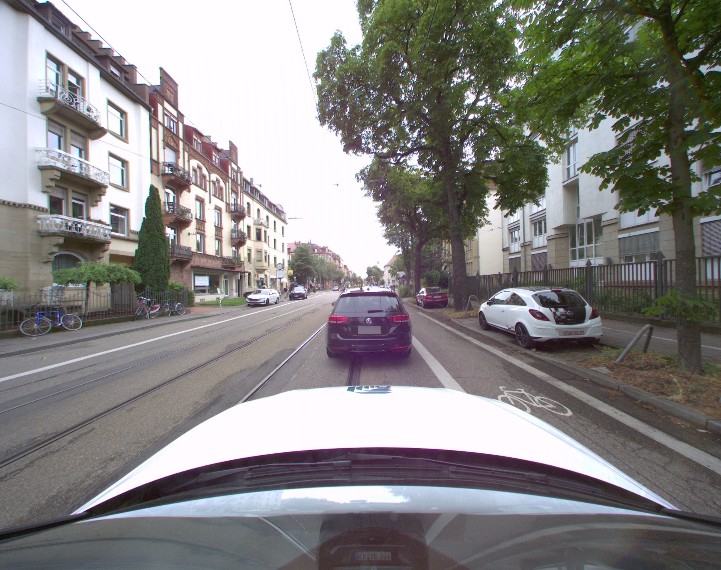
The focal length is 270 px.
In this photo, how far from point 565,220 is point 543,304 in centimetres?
1721

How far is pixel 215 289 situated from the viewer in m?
31.5

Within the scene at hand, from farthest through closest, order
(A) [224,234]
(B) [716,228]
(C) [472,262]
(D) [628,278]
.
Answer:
(C) [472,262]
(A) [224,234]
(D) [628,278]
(B) [716,228]

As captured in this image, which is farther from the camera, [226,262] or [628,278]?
[226,262]

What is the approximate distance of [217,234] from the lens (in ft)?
104

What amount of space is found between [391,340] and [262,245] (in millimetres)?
41445

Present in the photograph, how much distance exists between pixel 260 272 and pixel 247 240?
5.89 m

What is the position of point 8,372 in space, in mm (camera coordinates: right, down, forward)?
(-6973, 1722, 5273)

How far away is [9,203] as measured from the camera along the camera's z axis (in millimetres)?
13190

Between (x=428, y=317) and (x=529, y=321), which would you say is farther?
(x=428, y=317)

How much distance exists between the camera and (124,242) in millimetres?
19085

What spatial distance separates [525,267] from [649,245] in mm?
10727

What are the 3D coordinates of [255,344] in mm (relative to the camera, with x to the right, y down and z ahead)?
(-2894, 1597, 7096)

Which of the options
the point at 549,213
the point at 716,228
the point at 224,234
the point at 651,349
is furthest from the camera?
the point at 224,234

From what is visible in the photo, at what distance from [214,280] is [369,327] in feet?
118

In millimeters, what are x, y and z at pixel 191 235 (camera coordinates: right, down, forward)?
(-17248, -4683, 26722)

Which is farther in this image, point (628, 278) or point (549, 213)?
point (549, 213)

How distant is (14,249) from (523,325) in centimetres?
2242

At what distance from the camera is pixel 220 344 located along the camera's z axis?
7.33 metres

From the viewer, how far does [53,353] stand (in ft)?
22.9

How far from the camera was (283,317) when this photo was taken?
45.0 feet

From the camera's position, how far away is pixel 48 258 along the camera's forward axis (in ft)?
46.7

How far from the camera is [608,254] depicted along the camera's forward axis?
16.3 metres
